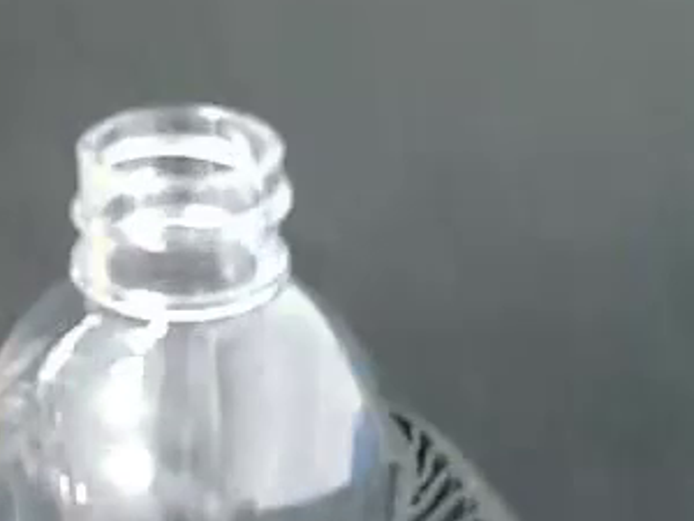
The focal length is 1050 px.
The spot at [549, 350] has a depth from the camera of 0.300m.
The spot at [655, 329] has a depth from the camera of 0.308m.
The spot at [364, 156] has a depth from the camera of 0.317m.
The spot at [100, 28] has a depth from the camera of 0.322m.
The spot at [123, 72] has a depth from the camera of 0.316m.
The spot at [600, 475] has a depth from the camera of 0.285m.
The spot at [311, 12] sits 0.335m from the camera.
